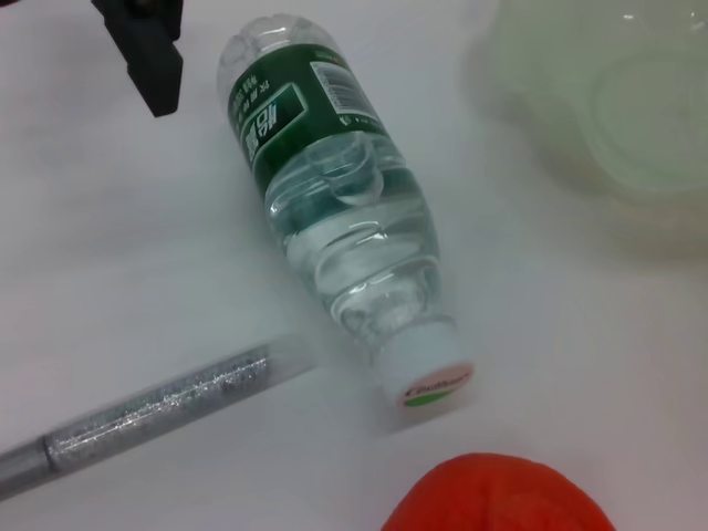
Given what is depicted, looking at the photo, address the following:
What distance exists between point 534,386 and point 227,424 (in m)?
0.118

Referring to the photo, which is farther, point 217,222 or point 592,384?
point 217,222

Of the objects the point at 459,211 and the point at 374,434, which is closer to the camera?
the point at 374,434

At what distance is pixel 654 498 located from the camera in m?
0.237

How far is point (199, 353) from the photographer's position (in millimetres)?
265

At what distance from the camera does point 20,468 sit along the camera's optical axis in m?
0.230

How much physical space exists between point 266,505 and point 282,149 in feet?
0.425

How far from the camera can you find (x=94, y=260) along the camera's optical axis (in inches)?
11.38

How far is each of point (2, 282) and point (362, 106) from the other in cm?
16.6

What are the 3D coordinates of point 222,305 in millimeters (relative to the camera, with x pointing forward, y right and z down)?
(277, -57, 16)

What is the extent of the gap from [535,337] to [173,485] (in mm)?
149

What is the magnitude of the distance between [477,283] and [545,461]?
0.255 ft

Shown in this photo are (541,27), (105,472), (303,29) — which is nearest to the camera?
(105,472)

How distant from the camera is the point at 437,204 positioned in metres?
0.309

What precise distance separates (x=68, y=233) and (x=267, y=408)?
0.124 meters

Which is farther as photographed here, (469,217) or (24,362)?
(469,217)

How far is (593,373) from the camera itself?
0.263m

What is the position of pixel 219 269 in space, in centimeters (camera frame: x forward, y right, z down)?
(28.8, -6.1, 0.1)

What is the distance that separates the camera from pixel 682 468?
0.242 meters

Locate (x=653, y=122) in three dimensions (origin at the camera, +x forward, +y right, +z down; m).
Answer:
(0.332, 0.143, -0.071)

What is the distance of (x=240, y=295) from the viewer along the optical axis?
0.920ft

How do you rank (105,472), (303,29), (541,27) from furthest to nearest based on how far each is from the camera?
1. (541,27)
2. (303,29)
3. (105,472)

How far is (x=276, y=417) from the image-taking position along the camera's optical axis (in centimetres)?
25.1
